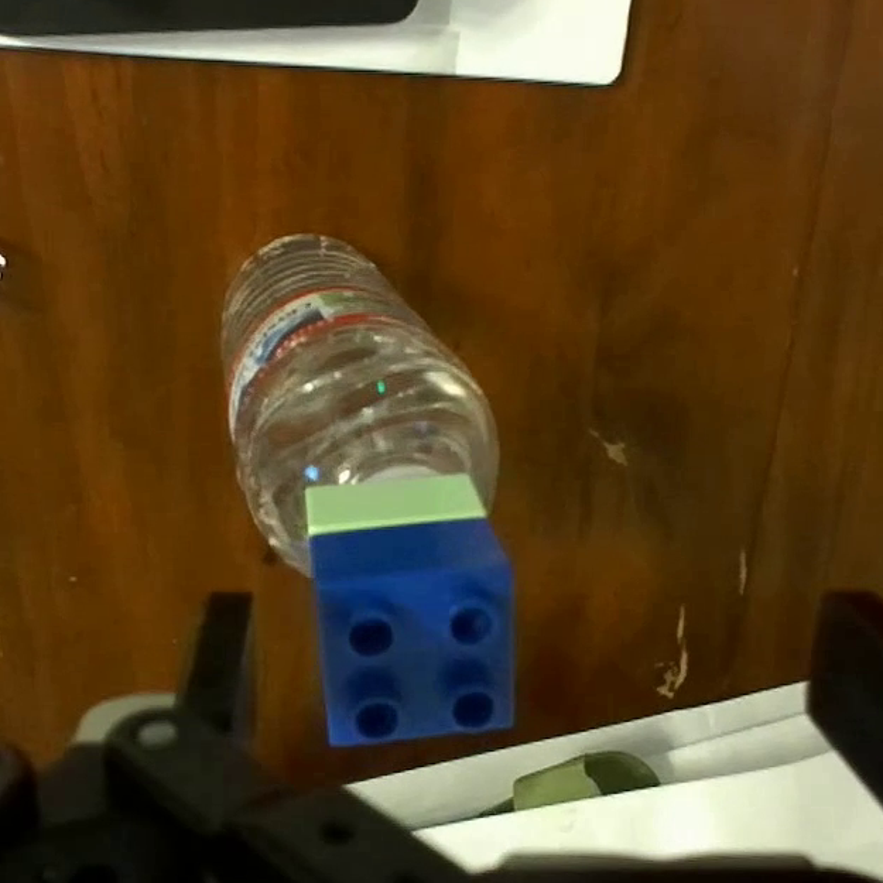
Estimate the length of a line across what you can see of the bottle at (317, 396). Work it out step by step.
Actual size: about 5.5 cm
Endpoints: (230, 430), (446, 347)
Apparent size = sqrt((446 - 230)^2 + (430 - 347)^2) = 231 px
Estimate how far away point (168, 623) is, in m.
0.43
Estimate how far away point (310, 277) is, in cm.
29.6
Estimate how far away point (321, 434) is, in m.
0.22
